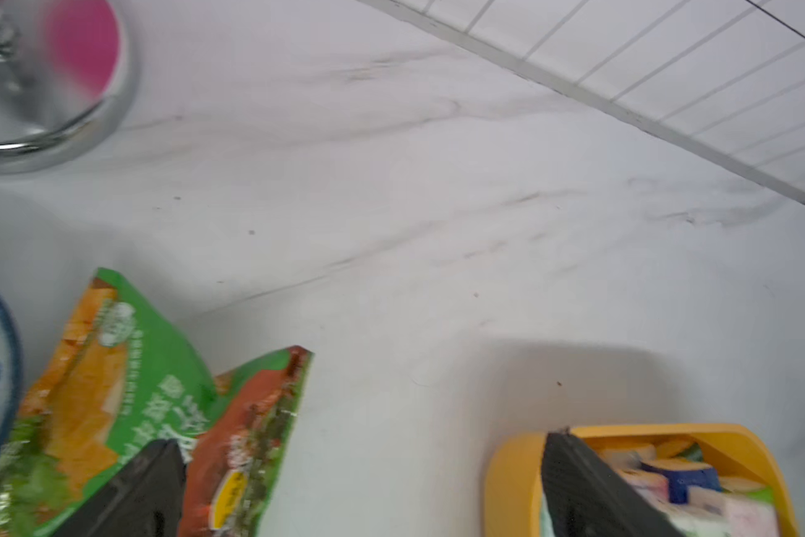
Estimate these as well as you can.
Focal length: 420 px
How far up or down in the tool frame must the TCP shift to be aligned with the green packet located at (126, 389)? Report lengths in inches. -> The up/down offset of the green packet located at (126, 389) from the tool axis, in the end effector's frame, is 2.5 inches down.
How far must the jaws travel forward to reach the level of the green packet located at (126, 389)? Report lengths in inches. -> Estimated 2.9 inches.
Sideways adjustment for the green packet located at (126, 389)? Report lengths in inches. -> For the green packet located at (126, 389): 4.1 inches to the left.
